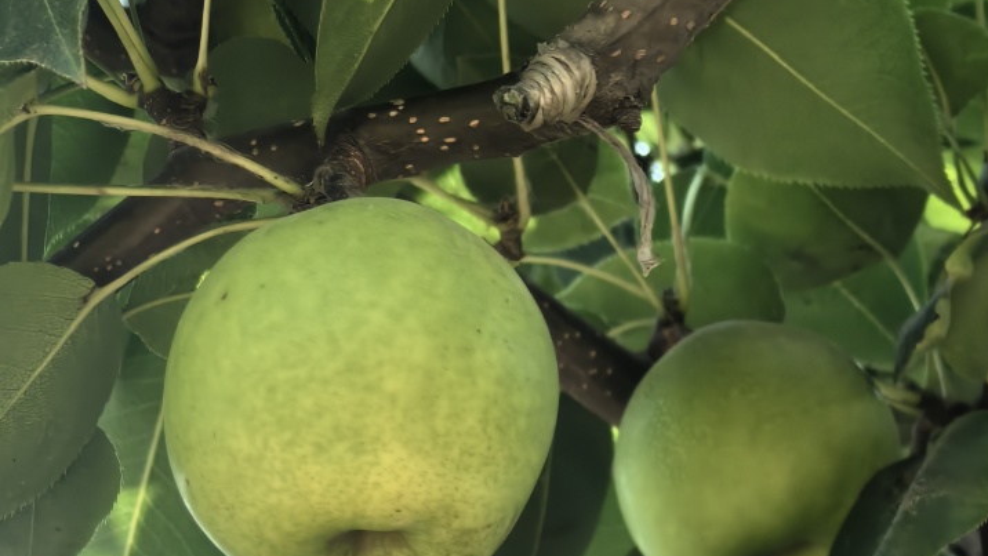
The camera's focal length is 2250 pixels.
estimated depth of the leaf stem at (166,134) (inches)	16.4
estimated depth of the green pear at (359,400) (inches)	14.7
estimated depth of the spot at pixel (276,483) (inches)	15.0
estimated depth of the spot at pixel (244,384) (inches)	14.9
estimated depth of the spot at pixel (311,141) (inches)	17.0
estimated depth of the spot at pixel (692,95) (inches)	19.9
